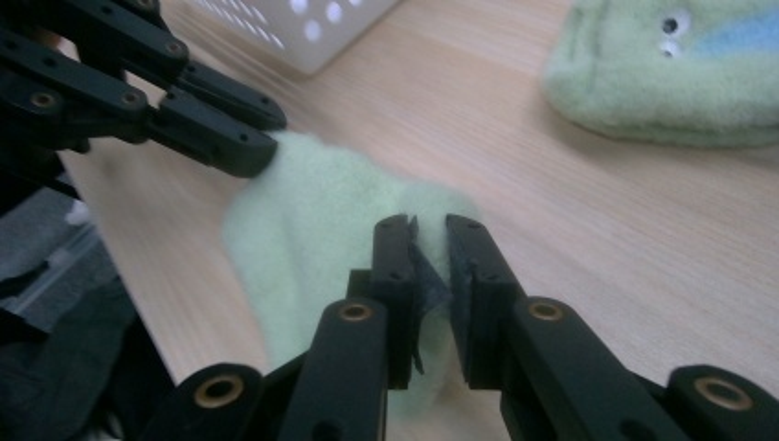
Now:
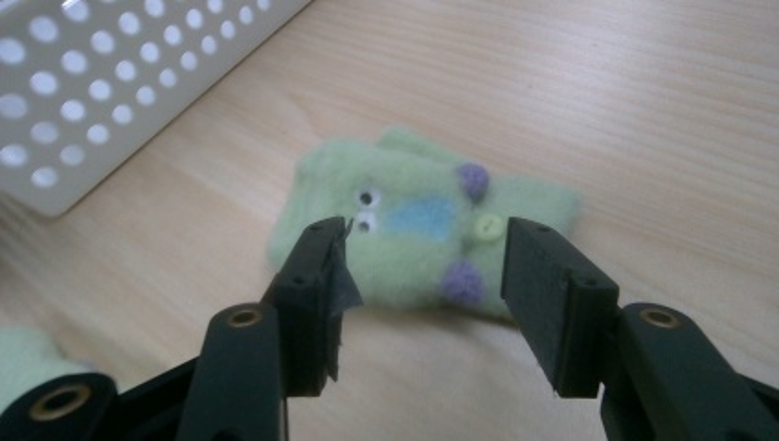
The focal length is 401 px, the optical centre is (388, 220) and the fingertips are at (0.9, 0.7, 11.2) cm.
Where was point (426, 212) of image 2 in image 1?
[764, 29]
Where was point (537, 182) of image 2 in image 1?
out of view
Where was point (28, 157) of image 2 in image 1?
[307, 4]
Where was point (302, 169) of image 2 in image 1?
[579, 6]
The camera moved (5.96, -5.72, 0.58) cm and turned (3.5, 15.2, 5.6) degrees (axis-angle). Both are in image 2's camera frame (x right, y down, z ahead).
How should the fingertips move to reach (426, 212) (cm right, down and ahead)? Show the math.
In image 1: (764, 29)
Lens distortion: small
With the camera's turn undone = (764, 29) rotated by (-3.5, -15.2, -5.6) degrees = (580, 63)
Parallax in x = 580 - 426 = 154 px
Pixels from centre = 580 - 388 = 192 px
Depth = (focal length * move right - pixels from centre * move ahead) / parallax = (401 * 5.96 - 192 * 0.58) / 154 = (2389.96 - 111.36) / 154 = 2278.6 / 154 = 14.8 cm
Right of the camera = (x - centre x) * depth / focal length = (426 - 388) * 14.8 / 401 = 1.4 cm
Down from the camera = (y - centre y) * depth / focal length = (212 - 220) * 14.8 / 401 = -0.3 cm
From the fingertips = (right, down, depth) - fingertips = (1.4, -0.3, 14.8) - (0.9, 0.7, 11.2) = (0.5, -1.0, 3.6) cm
Would the fingertips close on that exact spot? no
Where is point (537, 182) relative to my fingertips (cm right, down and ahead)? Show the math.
In image 1: out of view, so can't triangulate
Depth by eye ≈ 15.5 cm
Right of the camera = (x - centre x) * depth / focal length = (537 - 388) * 15.5 / 401 = 5.8 cm
Down from the camera = (y - centre y) * depth / focal length = (182 - 220) * 15.5 / 401 = -1.5 cm
From the fingertips = (right, down, depth) - fingertips = (5.8, -1.5, 15.5) - (0.9, 0.7, 11.2) = (4.9, -2.2, 4.3) cm
Would the fingertips close on that exact spot? no
